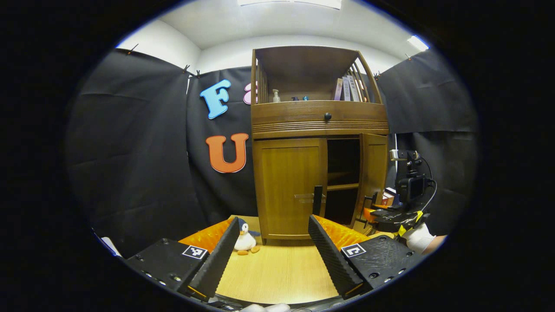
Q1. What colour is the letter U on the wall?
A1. Orange-red

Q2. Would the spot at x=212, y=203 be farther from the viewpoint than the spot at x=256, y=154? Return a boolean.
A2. True

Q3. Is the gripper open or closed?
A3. The gripper is open, with its two jaws apart.

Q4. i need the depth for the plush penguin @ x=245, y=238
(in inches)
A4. Approx. 20.0 in.

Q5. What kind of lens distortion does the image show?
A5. Fisheye, with dark corners

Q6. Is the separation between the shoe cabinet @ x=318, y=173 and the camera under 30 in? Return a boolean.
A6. True

